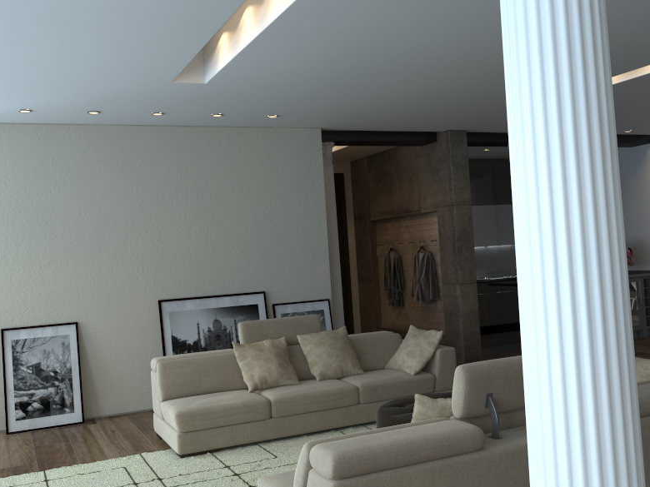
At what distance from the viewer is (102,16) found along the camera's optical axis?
4.38 meters

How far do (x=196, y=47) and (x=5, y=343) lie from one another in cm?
382

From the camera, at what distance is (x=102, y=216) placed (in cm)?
766

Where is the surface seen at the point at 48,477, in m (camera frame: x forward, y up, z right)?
(5.44, -1.70, -2.00)

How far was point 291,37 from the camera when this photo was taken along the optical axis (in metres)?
5.03

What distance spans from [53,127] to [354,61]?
3.46 metres

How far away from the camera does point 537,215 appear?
112cm

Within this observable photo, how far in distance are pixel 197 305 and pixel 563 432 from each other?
7108mm

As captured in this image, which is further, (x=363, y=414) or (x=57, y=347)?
(x=57, y=347)

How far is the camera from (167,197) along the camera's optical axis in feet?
26.0

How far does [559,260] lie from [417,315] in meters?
9.58

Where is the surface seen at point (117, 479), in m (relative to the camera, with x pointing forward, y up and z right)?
(5.25, -1.66, -1.46)

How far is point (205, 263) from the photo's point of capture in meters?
8.07

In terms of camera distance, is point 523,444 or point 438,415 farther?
point 438,415

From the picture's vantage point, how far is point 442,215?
9.64m

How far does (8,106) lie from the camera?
260 inches

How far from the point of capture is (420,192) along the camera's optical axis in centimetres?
1011

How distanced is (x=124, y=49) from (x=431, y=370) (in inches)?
149

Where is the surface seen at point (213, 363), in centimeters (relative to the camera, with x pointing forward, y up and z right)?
(644, -104, -96)

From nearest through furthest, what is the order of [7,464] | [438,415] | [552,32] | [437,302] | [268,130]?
[552,32] < [438,415] < [7,464] < [268,130] < [437,302]

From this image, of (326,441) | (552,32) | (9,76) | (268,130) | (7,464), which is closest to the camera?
(552,32)

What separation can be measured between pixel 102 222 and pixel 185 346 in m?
1.55

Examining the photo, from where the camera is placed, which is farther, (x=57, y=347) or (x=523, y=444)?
(x=57, y=347)
